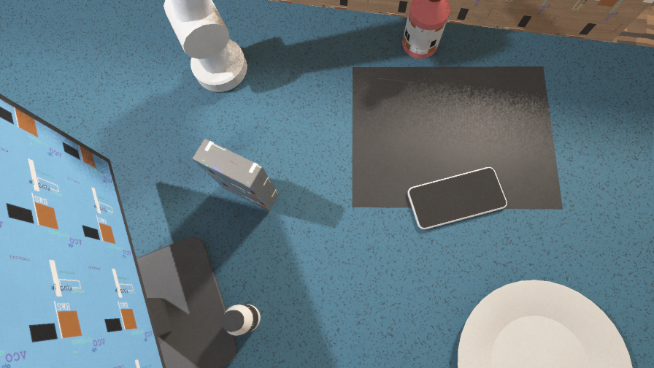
Operator: Point (128, 57) farther than the phone at (456, 198) by?
Robot: Roughly 11.4 centimetres.
Operator: What's the spatial distance between the box at (236, 174) and the phone at (456, 198)?
Robot: Roughly 37.9 centimetres.
Operator: depth of the bottle at (241, 319)
Robot: Roughly 59.4 centimetres.
Operator: Distance of the bottle at (241, 319) relative to point (471, 188)?
Robot: Roughly 44.0 centimetres.
Operator: Is it more than 28 centimetres from the camera to the box at (236, 174)? True or false?
Robot: True.
Operator: How much further from the camera does point (637, 109) appear to be than point (606, 341)?
Robot: Roughly 11.6 centimetres.
